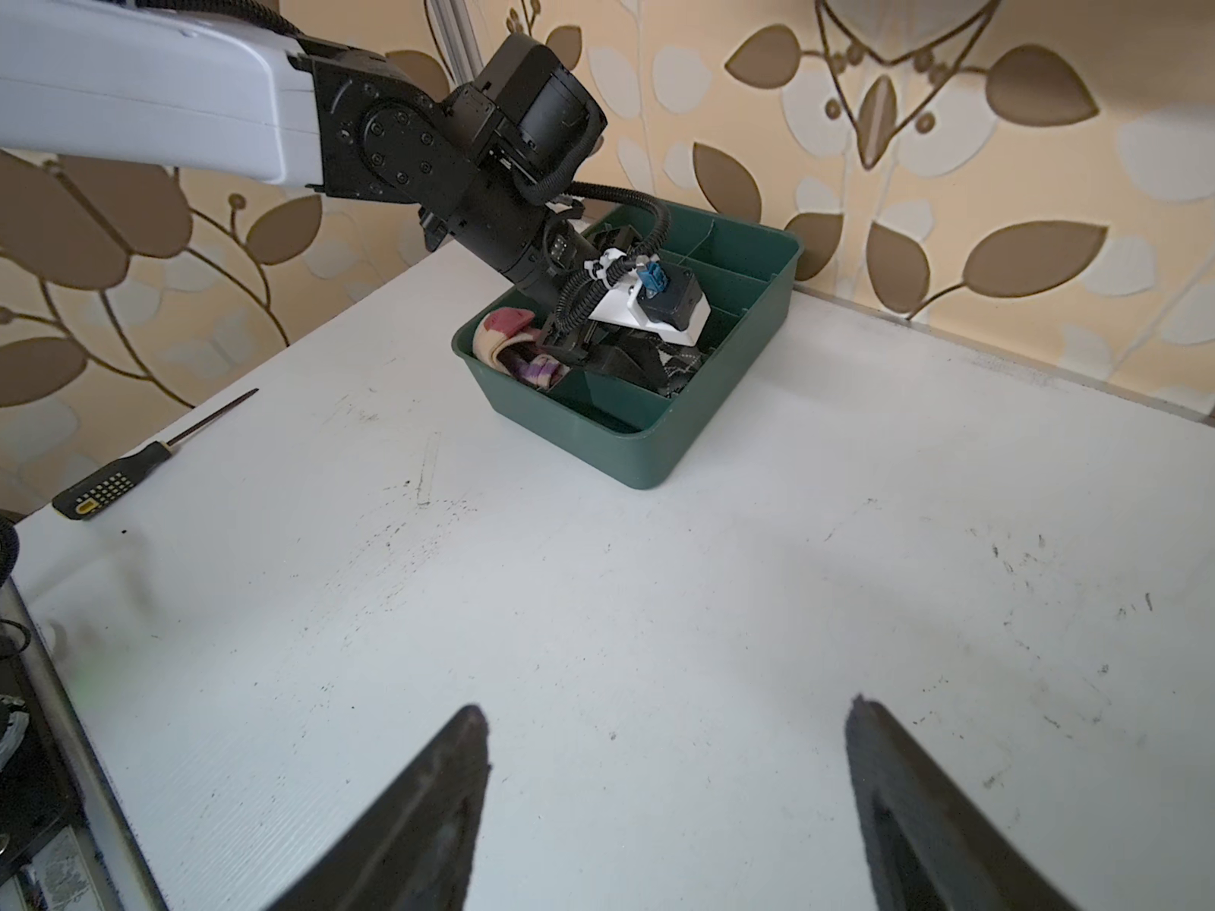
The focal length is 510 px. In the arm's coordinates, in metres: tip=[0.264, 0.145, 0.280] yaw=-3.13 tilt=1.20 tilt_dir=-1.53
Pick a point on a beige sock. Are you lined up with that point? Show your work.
Beige sock: pixel (487, 342)
Spot straight below the gripper: (697, 866)
Gap right in the image ≈ -0.171 m
Gap up in the image ≈ 0.346 m
Image right, in the arm's axes = (cos(yaw), sin(yaw)) = (cos(-3.13), sin(-3.13)) = (-1.000, -0.012)
Image up, in the arm's axes = (-sin(yaw), cos(yaw)) = (0.012, -1.000)
Move = gap right × image right + gap up × image up = -0.171 × (-1.000, -0.012) + 0.346 × (0.012, -1.000) = (0.175, -0.344) m
Target = tip + move = (0.264, 0.145) + (0.175, -0.344) = (0.439, -0.199) m
Distance to move = √(0.175² + (-0.344)²) = 0.386 m
Lined up (within 0.02 m)? 0.386 ≥ 0.02, so no
